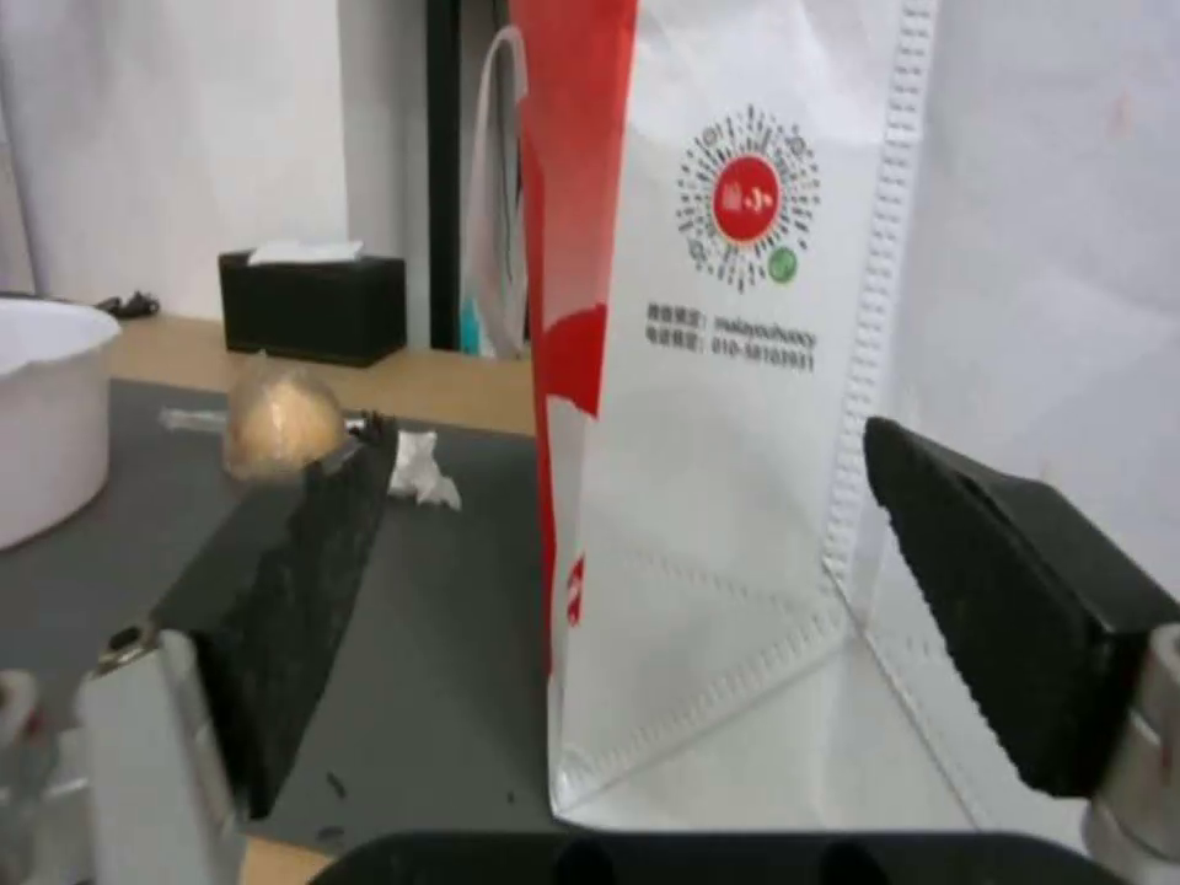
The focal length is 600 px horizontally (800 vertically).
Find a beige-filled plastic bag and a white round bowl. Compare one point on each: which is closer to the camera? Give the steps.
Beige-filled plastic bag: at (282, 420), depth ≈ 48.6 cm
White round bowl: at (44, 413), depth ≈ 38.5 cm
Compare the depths: 38.5 < 48.6
Closer: white round bowl
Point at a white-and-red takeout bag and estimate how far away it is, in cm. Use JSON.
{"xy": [738, 406], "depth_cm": 20.5}
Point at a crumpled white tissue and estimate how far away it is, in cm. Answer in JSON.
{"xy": [419, 467], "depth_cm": 47.4}
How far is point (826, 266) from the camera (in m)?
0.193
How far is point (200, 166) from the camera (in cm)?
90.9
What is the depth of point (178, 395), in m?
0.642
